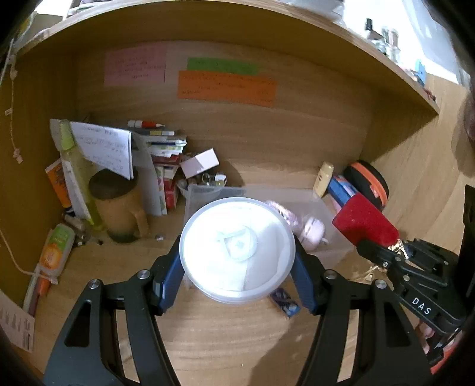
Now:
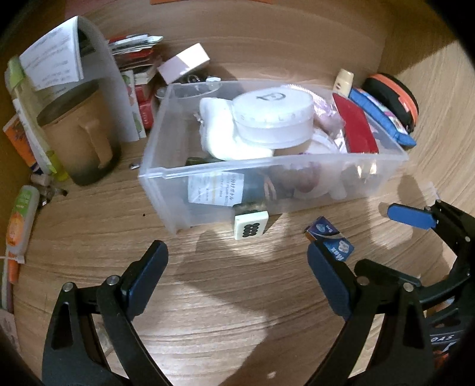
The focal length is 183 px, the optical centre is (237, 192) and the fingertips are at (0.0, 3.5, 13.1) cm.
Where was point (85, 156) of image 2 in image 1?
[126, 226]
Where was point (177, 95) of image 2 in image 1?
[194, 193]
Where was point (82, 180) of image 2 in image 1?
[118, 239]
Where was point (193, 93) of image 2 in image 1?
[205, 191]
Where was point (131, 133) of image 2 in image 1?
[156, 210]
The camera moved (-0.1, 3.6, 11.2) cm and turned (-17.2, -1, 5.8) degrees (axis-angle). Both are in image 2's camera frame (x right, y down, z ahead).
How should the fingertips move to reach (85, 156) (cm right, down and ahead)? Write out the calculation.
Same point in image 1: (126, 226)
Lens distortion: too large to triangulate
Depth by eye ≈ 14.9 cm
Right of the camera ≈ -17.1 cm
Down from the camera ≈ -4.1 cm
From the fingertips = (right, down, depth) - fingertips = (-17.1, -4.1, 14.9) - (0.0, 3.5, 13.1) = (-17.1, -7.6, 1.8) cm
Is that point where the fingertips would close? no
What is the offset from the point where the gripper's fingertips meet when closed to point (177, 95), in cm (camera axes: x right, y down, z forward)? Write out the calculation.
Same point in image 1: (194, 193)
Lens distortion: too large to triangulate
Depth by eye ≈ 19.9 cm
Right of the camera ≈ -7.5 cm
Down from the camera ≈ -12.2 cm
From the fingertips = (right, down, depth) - fingertips = (-7.5, -12.2, 19.9) - (0.0, 3.5, 13.1) = (-7.5, -15.7, 6.8) cm
Is that point where the fingertips would close? no
